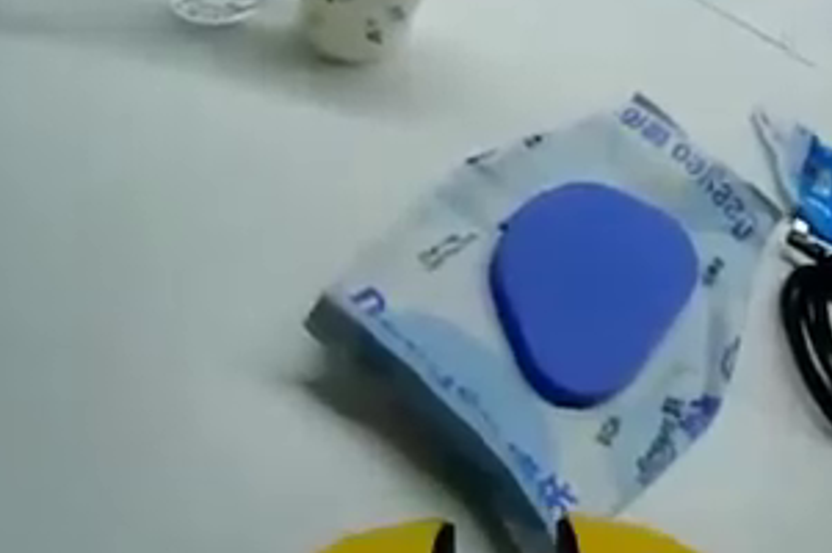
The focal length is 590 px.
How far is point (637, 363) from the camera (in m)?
0.208
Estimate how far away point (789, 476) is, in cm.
21.8
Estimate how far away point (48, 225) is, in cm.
15.4
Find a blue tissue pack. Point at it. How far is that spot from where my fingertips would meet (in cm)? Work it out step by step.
Where the fingertips would meet: at (494, 491), depth ≈ 12.4 cm
Blue tissue pack: at (556, 413), depth ≈ 18.6 cm
Forward = object depth − fingertip depth = 18.6 − 12.4 = 6.2 cm
Right of the fingertips ≈ 1.9 cm
Down from the fingertips ≈ -0.2 cm
Total distance = √(forward² + right² + down²) = √(6.2² + 1.9² + (-0.2)²) = 6.5 cm
